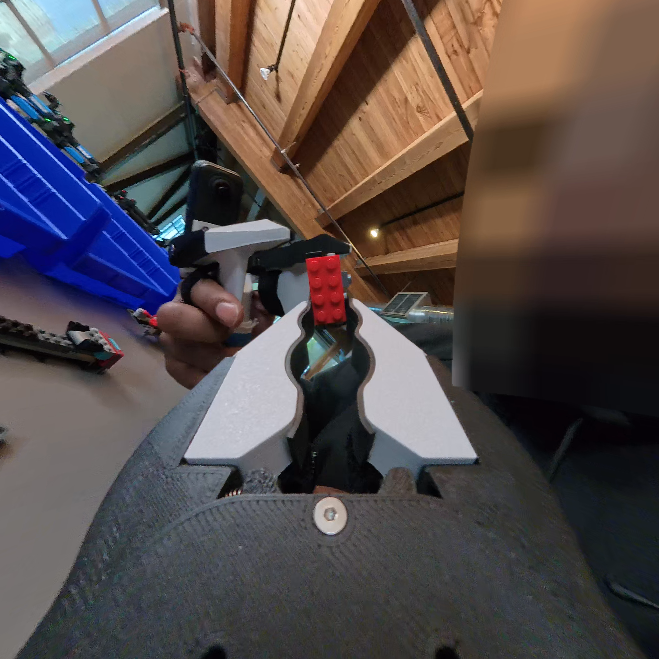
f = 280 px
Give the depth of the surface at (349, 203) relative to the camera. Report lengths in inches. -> Somewhere near 158.7 in.
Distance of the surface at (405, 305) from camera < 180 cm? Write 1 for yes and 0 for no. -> 0
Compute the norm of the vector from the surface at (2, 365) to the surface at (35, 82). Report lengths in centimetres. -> 466.6 cm
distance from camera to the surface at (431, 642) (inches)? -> About 1.5 in from the camera.
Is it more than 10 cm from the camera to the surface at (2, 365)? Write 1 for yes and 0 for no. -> 1
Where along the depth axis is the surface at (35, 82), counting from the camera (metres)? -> It's 2.854 m away.
